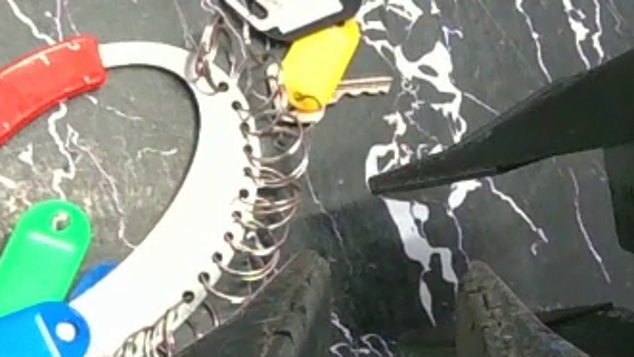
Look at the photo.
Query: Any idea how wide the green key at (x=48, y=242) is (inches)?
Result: 0.8 in
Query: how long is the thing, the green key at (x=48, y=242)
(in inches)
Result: 1.3 in
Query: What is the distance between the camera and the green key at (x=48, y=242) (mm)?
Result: 239 mm
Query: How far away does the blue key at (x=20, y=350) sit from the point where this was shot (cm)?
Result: 22.9 cm
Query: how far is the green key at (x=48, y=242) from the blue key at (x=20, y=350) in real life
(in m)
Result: 0.031 m
